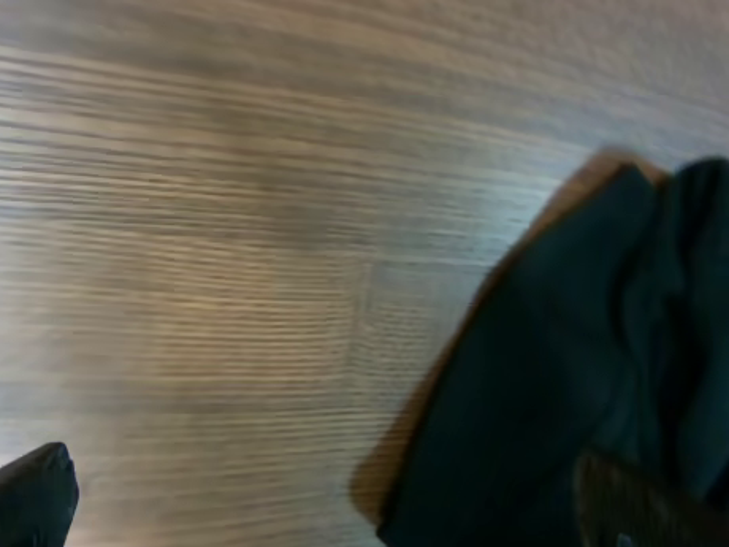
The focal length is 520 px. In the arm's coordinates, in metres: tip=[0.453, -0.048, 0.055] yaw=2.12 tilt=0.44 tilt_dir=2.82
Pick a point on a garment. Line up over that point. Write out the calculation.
Garment: at (645, 348)
Where the gripper would land: (253, 362)
Error right in the picture ≈ 0.142 m
Error up in the picture ≈ -0.005 m, ignoring height (the point only appears above the landing spot because of the viewpoint)
Picture right, in the arm's axes = (cos(yaw), sin(yaw)) = (cos(2.12), sin(2.12)) = (-0.522, 0.853)
Picture up, in the arm's axes = (-sin(yaw), cos(yaw)) = (-0.853, -0.522)
Move = error right × picture right + error up × picture up = 0.142 × (-0.522, 0.853) + (-0.005) × (-0.853, -0.522) = (-0.070, 0.124) m
New position = tip + move = (0.453, -0.048) + (-0.070, 0.124) = (0.383, 0.076) m
Distance to move = √((-0.070)² + 0.124²) = 0.142 m
Lined up to begin with (within 0.02 m)? 0.142 ≥ 0.02, so no
